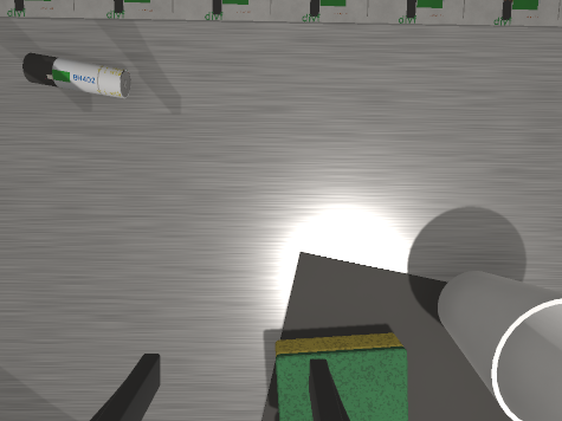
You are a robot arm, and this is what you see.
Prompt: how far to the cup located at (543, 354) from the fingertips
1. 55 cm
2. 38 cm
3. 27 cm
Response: 3.

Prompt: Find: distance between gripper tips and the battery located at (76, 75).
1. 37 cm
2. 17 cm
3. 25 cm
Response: 3.

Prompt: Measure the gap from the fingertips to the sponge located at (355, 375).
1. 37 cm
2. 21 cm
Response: 2.

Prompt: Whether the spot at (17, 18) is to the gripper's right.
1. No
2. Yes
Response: 1.

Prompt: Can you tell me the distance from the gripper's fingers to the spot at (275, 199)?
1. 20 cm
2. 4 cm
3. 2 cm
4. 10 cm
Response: 1.

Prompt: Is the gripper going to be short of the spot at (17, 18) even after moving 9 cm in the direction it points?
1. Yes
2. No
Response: 1.

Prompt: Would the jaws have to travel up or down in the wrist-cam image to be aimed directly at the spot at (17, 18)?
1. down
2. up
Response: 2.

